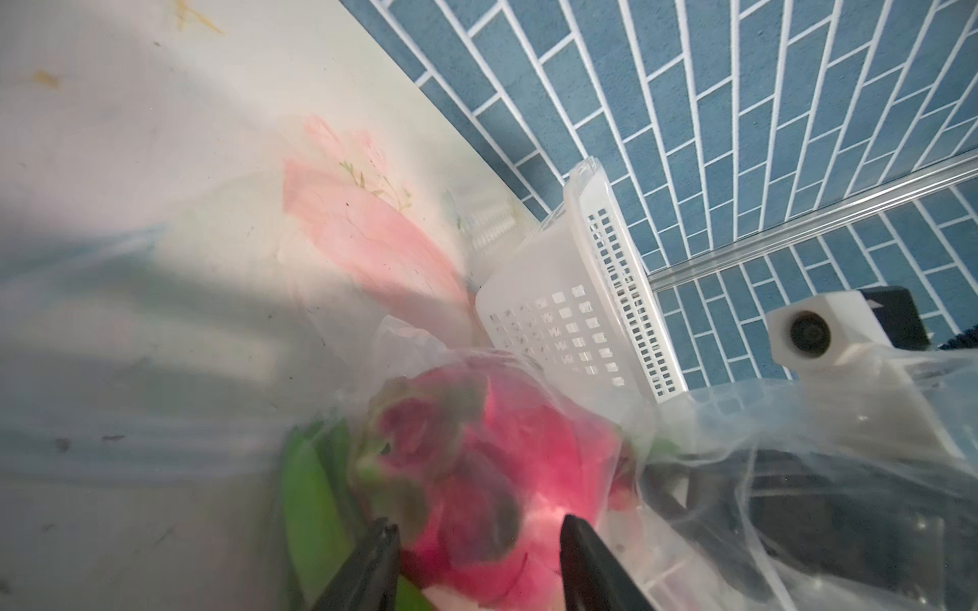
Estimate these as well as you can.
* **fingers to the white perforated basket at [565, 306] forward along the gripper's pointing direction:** 0.140 m.
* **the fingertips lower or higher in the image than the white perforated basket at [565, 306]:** Lower.
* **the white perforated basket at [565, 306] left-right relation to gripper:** Right.
